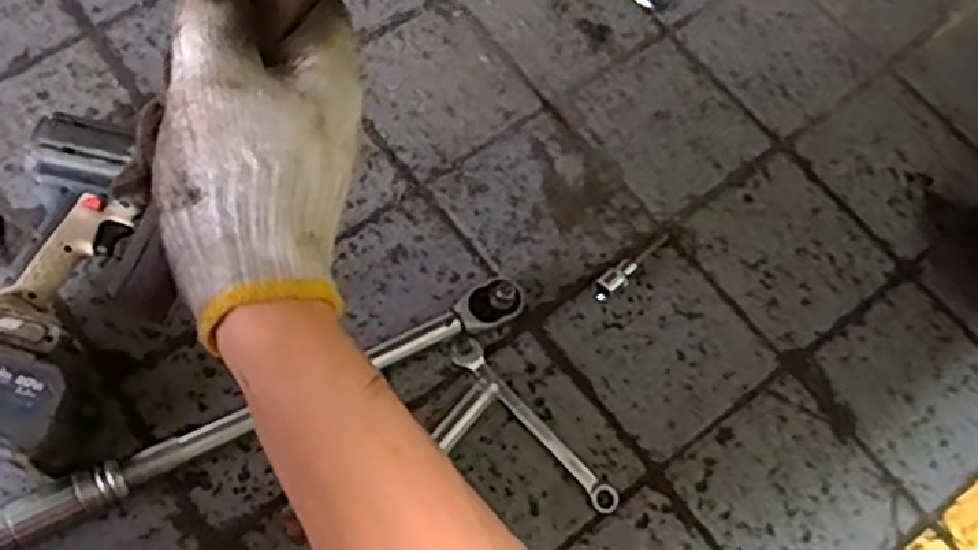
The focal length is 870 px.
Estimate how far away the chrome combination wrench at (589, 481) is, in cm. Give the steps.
Edge pixels: (453, 342), (614, 513)
True span across the line of sight ≈ 18.7 cm
Span in the image = √((614 − 453)² + (513 − 342)²) = 235 px
Distance = focal length × true span ÷ span in the image = 870 × 18.7 ÷ 235 = 69.2 cm
